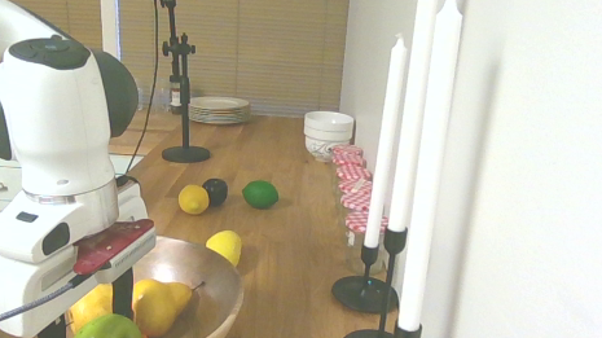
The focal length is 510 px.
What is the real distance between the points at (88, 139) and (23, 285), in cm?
13.9
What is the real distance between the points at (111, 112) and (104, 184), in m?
0.110
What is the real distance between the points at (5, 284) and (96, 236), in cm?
9.3
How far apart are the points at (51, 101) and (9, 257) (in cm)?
14.0
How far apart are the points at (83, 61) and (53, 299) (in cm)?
22.7
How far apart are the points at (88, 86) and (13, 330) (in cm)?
23.0
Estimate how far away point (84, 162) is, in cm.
46.3
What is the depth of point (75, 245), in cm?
49.5
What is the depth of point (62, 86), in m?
0.429
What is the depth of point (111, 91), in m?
0.554
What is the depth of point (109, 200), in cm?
49.3
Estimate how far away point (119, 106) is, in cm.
56.3
